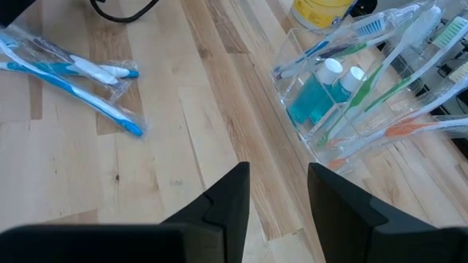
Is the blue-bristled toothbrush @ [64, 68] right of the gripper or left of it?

left

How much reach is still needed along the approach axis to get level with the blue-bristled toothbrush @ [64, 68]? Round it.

about 18 cm

